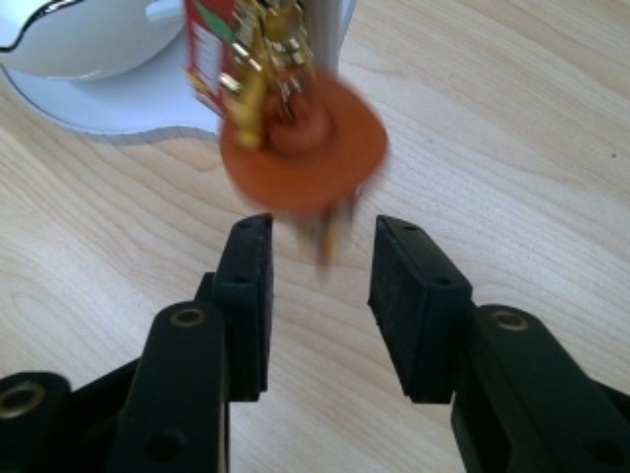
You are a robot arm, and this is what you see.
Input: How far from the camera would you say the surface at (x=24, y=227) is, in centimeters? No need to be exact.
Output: 23
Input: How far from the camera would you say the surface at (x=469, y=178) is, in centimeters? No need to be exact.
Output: 23
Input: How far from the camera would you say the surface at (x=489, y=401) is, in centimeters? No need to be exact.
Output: 7
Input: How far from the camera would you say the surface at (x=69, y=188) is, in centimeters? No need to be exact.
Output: 23
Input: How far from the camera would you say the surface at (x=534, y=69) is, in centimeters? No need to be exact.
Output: 24
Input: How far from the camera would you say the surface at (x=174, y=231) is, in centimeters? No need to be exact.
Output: 23
